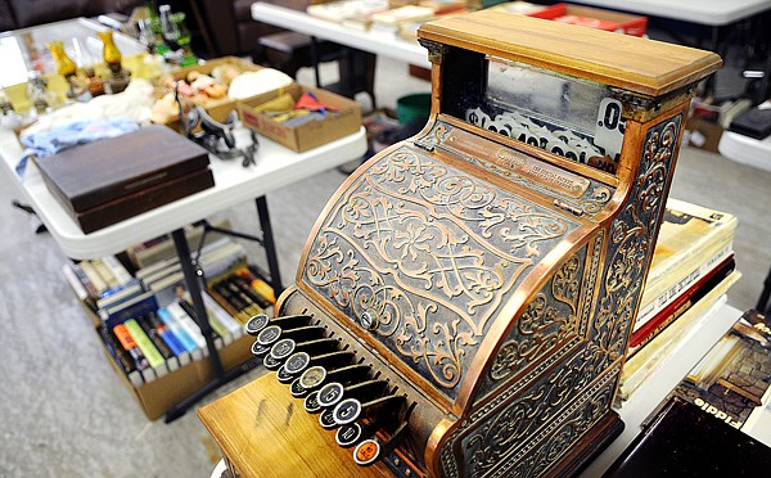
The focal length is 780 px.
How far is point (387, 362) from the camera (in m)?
1.050
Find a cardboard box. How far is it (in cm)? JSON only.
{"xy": [181, 378], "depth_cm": 186.8}
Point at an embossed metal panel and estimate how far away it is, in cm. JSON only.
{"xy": [428, 260], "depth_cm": 104.0}
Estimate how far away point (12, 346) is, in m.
2.114
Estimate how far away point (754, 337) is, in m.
1.334
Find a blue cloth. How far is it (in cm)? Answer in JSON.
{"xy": [71, 138], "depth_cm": 164.2}
